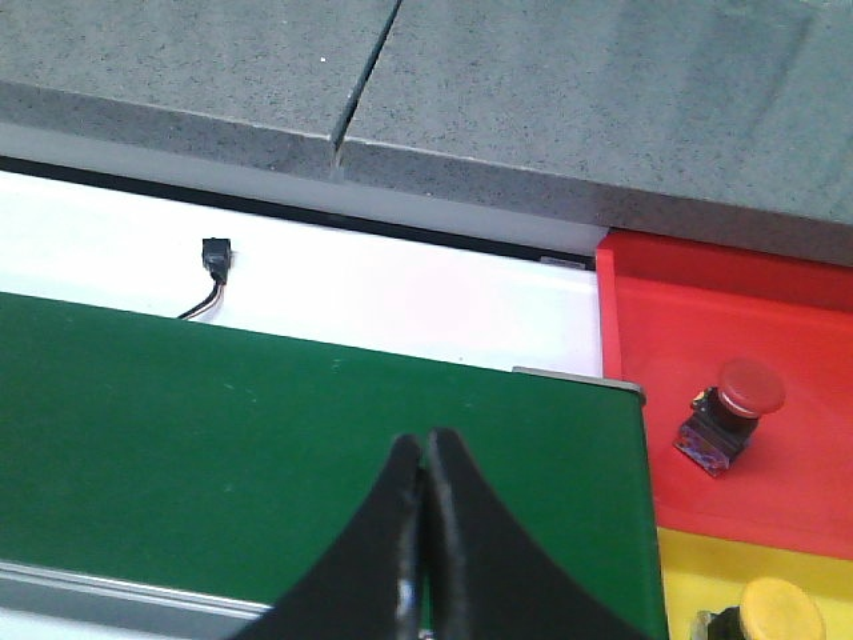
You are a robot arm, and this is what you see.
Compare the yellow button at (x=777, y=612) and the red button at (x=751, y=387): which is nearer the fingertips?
the yellow button
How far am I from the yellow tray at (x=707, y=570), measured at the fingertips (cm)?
33.1 centimetres
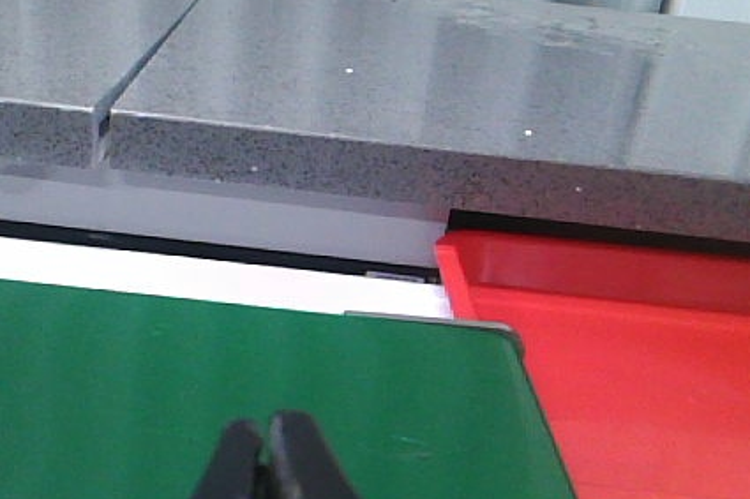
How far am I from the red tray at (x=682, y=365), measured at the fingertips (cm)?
44.5 centimetres
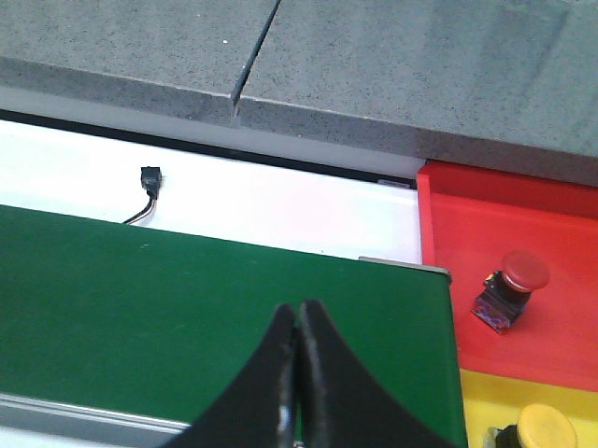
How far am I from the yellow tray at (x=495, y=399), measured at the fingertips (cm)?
33.1 centimetres
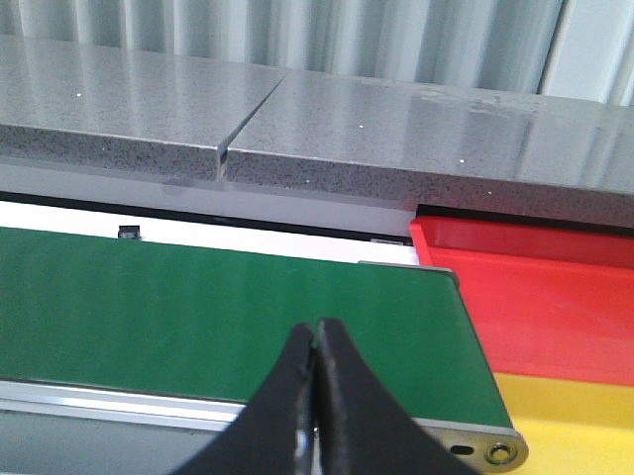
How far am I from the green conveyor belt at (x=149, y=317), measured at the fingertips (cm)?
21.0 centimetres
